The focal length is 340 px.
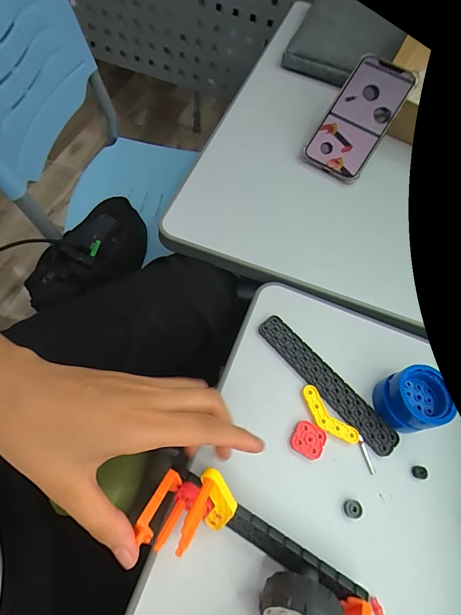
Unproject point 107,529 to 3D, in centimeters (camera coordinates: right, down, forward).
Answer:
(-7.1, 12.8, 19.7)

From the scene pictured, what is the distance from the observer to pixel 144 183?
1030 mm

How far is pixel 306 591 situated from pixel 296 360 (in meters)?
0.163

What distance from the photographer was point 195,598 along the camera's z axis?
0.225m

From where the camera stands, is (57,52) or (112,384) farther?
(57,52)

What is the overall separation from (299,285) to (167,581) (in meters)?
0.266

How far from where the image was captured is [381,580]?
241mm

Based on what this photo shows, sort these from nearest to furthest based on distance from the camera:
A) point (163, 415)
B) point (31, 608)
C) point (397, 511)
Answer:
point (163, 415), point (397, 511), point (31, 608)

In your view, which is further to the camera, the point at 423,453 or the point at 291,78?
the point at 291,78

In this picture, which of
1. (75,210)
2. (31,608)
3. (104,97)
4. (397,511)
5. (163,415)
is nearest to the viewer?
(163,415)

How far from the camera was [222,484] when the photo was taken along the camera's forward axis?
0.213 metres

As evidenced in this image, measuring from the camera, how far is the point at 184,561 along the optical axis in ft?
0.768

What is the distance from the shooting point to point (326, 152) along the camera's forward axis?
18.16 inches

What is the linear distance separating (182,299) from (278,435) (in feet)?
0.519

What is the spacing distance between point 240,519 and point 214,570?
39 mm

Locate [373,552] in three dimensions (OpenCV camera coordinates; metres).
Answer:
(0.104, 0.178, 0.249)

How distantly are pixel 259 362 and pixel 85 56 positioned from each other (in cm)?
73.1

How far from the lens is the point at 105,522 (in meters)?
0.196

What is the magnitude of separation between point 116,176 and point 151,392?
0.953 m

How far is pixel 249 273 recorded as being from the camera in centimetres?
36.7

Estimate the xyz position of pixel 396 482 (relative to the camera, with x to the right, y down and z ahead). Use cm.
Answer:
(13.4, 14.2, 27.6)

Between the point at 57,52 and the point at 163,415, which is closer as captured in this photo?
the point at 163,415

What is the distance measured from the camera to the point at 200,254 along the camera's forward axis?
37.1 cm
